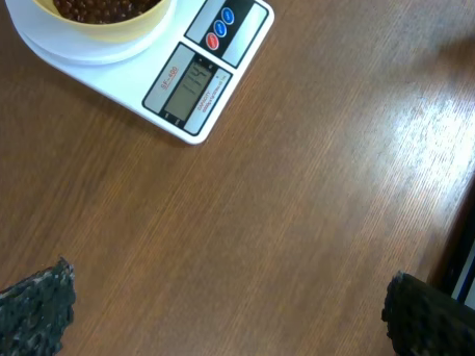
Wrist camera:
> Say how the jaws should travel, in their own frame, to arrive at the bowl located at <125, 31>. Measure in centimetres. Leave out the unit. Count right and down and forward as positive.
(-8.1, -5.4, 19.6)
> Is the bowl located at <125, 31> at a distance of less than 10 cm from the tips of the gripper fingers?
No.
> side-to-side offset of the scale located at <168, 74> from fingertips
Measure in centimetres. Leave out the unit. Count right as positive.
-5.8
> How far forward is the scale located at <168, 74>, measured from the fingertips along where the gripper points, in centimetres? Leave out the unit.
23.2
